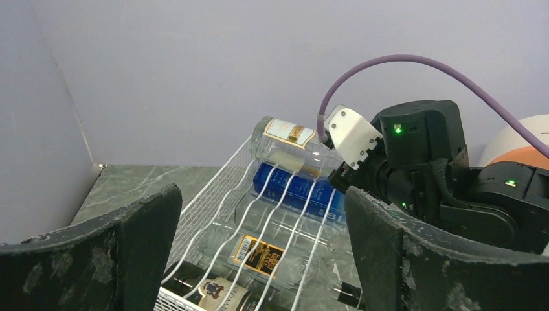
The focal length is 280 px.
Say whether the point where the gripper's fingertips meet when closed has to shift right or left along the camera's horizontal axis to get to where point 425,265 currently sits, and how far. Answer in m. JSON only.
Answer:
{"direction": "right", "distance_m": 0.045}

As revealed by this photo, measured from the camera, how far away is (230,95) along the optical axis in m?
0.604

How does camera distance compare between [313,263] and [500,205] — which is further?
[313,263]

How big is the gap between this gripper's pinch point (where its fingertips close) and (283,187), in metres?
0.413

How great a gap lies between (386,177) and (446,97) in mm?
469

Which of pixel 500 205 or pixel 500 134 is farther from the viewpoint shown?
pixel 500 134

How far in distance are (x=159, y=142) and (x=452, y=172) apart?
1.964 ft

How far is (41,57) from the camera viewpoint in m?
0.498

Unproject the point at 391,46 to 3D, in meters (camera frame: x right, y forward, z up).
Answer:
(0.239, 0.564, 0.224)

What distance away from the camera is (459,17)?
0.538m

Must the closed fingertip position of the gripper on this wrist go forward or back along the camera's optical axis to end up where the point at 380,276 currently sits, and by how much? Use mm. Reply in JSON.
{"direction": "back", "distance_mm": 50}

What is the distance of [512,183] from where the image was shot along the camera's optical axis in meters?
0.231

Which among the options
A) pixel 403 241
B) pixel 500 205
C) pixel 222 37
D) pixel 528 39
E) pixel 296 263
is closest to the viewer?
pixel 403 241

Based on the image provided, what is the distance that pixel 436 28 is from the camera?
0.549m

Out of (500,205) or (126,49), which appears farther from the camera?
(126,49)

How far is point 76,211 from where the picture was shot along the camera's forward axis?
60.5cm

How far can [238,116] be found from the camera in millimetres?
634

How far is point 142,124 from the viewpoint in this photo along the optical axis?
630 mm

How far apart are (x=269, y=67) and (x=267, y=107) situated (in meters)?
0.090

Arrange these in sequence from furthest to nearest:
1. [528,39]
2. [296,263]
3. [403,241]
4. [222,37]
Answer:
[528,39] > [222,37] > [296,263] > [403,241]

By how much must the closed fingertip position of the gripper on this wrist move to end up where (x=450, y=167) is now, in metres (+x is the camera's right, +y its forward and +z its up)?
(0.157, 0.088, 0.009)

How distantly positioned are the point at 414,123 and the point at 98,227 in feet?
0.803

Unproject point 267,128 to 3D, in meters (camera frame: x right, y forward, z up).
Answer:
(-0.011, 0.512, 0.052)

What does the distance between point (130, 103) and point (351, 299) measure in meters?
0.568

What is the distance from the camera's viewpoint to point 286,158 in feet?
1.742

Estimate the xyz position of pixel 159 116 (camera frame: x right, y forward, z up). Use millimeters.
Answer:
(-255, 623, 90)

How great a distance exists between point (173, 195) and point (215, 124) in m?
0.522
